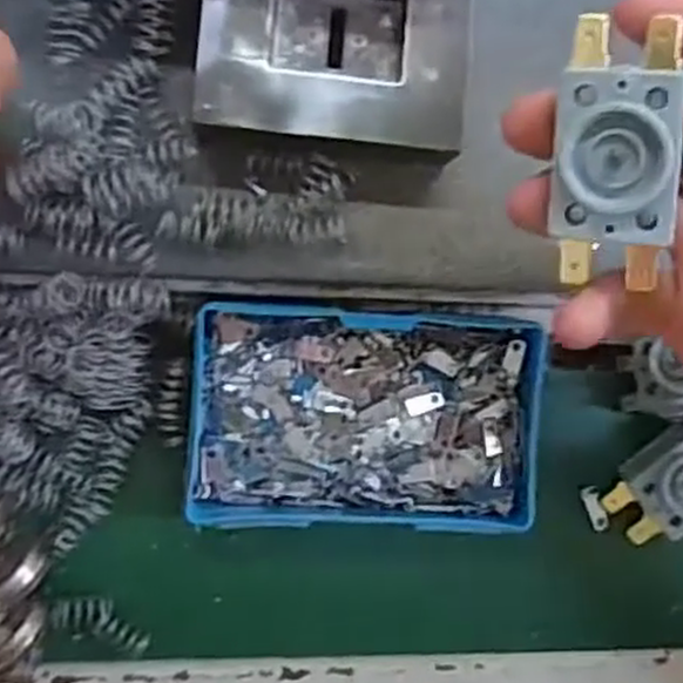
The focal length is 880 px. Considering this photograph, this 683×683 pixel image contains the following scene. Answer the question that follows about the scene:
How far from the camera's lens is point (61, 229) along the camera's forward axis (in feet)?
0.864

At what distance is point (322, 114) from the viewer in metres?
0.255

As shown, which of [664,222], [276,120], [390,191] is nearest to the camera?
[664,222]

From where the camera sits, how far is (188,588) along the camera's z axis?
0.313 m

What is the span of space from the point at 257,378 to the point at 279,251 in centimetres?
4.7

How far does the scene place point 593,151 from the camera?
18.6 centimetres

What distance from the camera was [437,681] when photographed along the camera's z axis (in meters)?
0.321

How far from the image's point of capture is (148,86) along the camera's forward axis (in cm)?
26.8

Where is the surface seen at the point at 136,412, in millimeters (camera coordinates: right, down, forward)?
(-67, 23, 300)

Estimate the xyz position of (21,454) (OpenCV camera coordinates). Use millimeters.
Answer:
(-103, 36, 295)

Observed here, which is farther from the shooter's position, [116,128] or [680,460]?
[680,460]

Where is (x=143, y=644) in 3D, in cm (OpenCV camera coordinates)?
(-6.5, 10.0, 30.9)

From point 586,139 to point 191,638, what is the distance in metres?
0.218

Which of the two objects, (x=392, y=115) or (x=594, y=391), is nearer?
(x=392, y=115)

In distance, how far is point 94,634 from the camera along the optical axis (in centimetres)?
30.7

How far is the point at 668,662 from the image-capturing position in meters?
0.330

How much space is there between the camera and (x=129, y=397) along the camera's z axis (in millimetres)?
298

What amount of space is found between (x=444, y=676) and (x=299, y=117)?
199 millimetres

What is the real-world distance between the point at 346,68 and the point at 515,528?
6.25 inches

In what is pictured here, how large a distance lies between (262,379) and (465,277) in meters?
0.077

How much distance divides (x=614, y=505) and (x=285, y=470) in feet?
0.392

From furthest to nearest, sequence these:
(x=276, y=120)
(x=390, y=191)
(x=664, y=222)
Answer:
(x=390, y=191) > (x=276, y=120) > (x=664, y=222)
